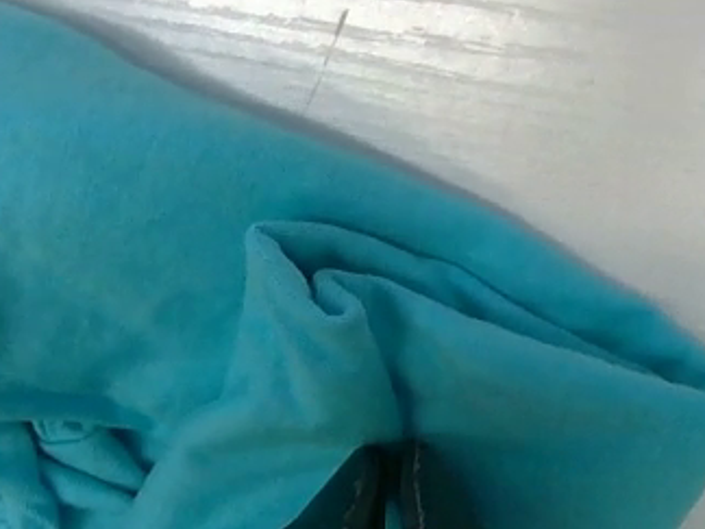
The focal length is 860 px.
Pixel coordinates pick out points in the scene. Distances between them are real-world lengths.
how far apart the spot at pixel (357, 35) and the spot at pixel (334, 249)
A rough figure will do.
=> 34 mm
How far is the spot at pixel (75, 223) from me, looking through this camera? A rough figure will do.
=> 156 mm
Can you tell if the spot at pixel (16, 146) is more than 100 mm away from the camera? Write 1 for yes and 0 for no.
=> 1
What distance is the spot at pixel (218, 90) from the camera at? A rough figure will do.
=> 152 mm
